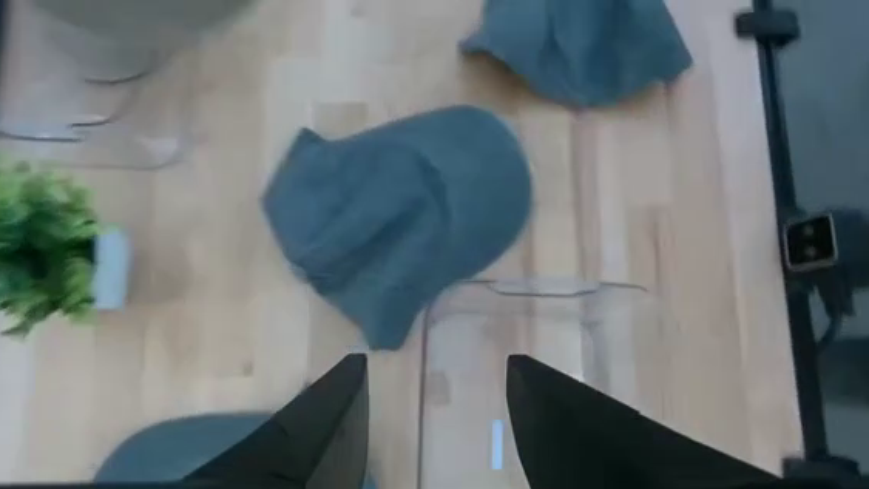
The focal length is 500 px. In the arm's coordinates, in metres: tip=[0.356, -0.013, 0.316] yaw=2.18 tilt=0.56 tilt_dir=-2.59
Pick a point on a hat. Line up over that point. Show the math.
Hat: pixel (397, 201)
Where the gripper would land: (386, 386)
Error right in the image ≈ 0.007 m
Error up in the image ≈ 0.140 m
Image right, in the arm's axes = (cos(yaw), sin(yaw)) = (cos(2.18), sin(2.18)) = (-0.572, 0.820)
Image up, in the arm's axes = (-sin(yaw), cos(yaw)) = (-0.820, -0.572)
Move = error right · image right + error up · image up = 0.007 · (-0.572, 0.820) + 0.140 · (-0.820, -0.572) = (-0.119, -0.074) m
New position = tip + move = (0.356, -0.013) + (-0.119, -0.074) = (0.237, -0.087) m
Length of the move = √((-0.119)² + (-0.074)²) = 0.140 m
Already lined up (within 0.02 m)? 0.140 ≥ 0.02, so no
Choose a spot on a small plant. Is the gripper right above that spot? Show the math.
Small plant: pixel (8, 255)
Where the gripper would land: (386, 386)
Error right in the image ≈ -0.237 m
Error up in the image ≈ 0.079 m
Image right, in the arm's axes = (cos(yaw), sin(yaw)) = (cos(2.18), sin(2.18)) = (-0.572, 0.820)
Image up, in the arm's axes = (-sin(yaw), cos(yaw)) = (-0.820, -0.572)
Move = error right · image right + error up · image up = -0.237 · (-0.572, 0.820) + 0.079 · (-0.820, -0.572) = (0.071, -0.240) m
New position = tip + move = (0.356, -0.013) + (0.071, -0.240) = (0.427, -0.253) m
Length of the move = √(0.071² + (-0.240)²) = 0.250 m
Lined up (within 0.02 m)? 0.250 ≥ 0.02, so no
